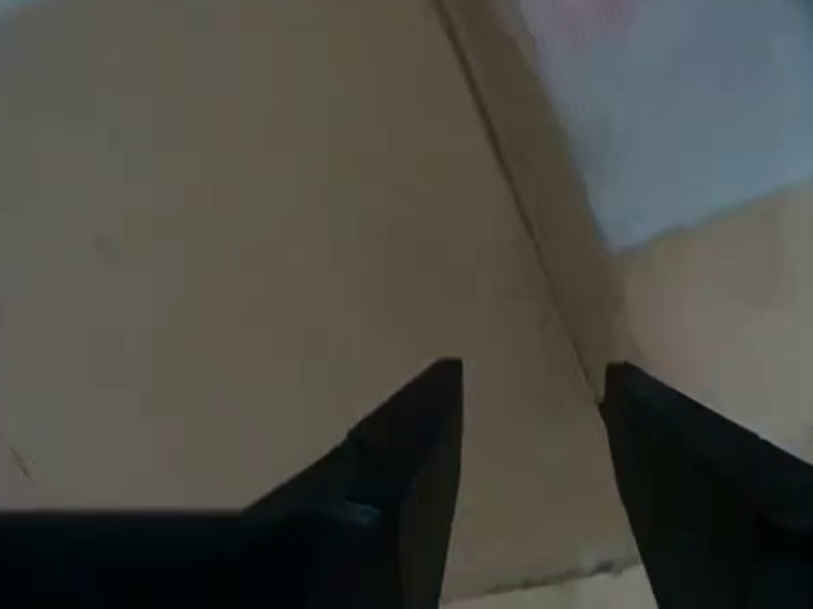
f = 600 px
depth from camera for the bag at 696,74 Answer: It's about 274 mm away.
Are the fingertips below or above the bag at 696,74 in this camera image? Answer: In the camera image, the fingertips are below the bag at 696,74.
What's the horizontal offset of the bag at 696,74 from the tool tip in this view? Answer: Should be 88 mm right.
